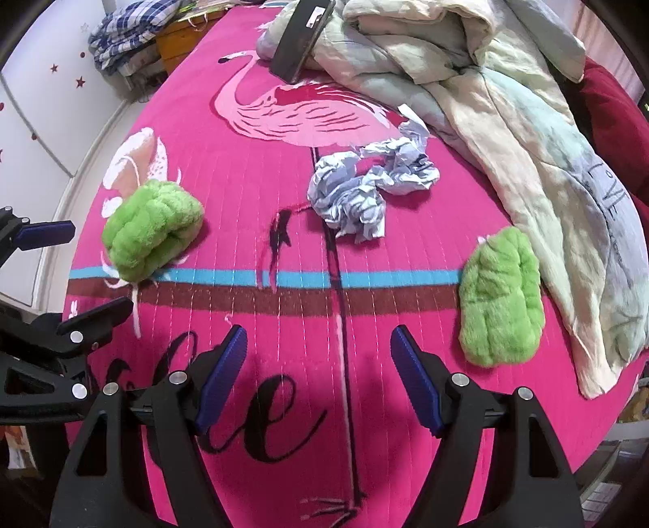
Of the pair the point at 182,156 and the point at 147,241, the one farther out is the point at 182,156.
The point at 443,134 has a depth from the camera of 0.257m.
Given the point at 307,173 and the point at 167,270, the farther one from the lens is the point at 307,173.
